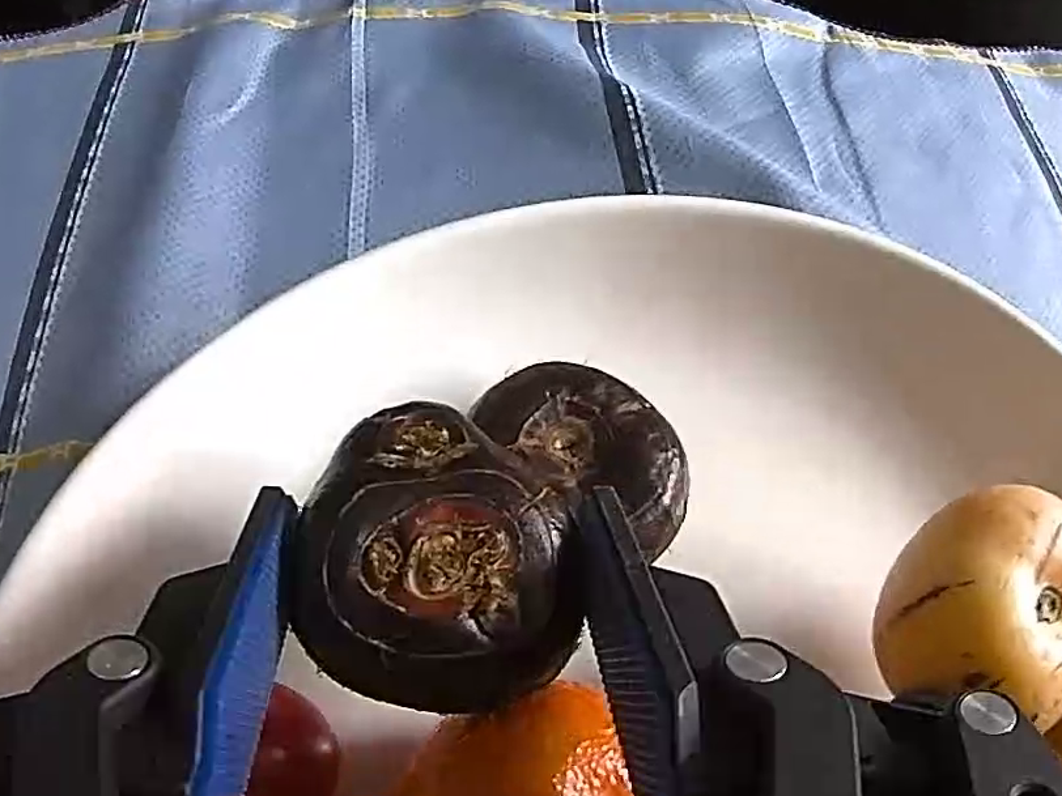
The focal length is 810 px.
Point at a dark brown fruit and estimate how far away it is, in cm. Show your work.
Position in the image: (577, 426)
Endpoints: (512, 375), (686, 510)
Span in pixels = √((686 - 512)² + (510 - 375)²) = 220 px
True span ≈ 4.1 cm
Depth = focal length × true span / span in pixels = 810 × 4.1 / 220 = 15.1 cm
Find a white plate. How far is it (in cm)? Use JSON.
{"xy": [839, 384], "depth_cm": 15.8}
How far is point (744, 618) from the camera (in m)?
0.143
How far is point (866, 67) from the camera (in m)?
0.243
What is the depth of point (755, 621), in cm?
14.2
